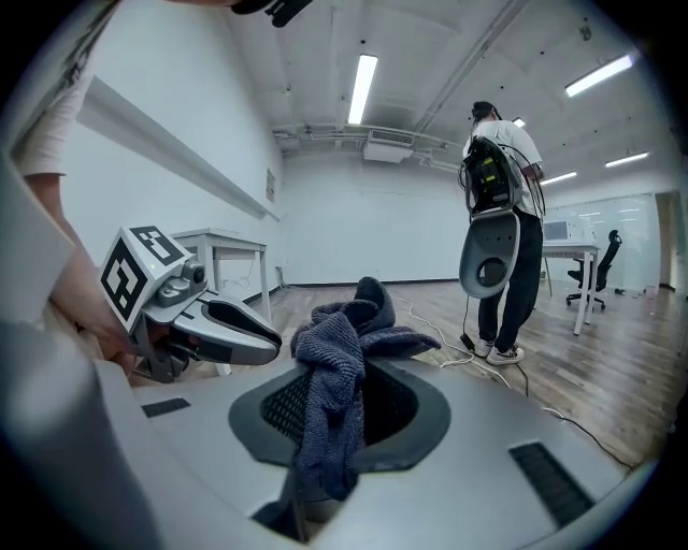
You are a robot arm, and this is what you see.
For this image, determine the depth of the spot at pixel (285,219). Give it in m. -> About 3.10 meters
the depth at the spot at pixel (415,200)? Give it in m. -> About 3.28 meters
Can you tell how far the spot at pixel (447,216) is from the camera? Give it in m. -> About 3.37 meters
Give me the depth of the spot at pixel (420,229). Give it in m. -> About 3.35 meters
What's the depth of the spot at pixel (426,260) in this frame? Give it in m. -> About 3.43 meters
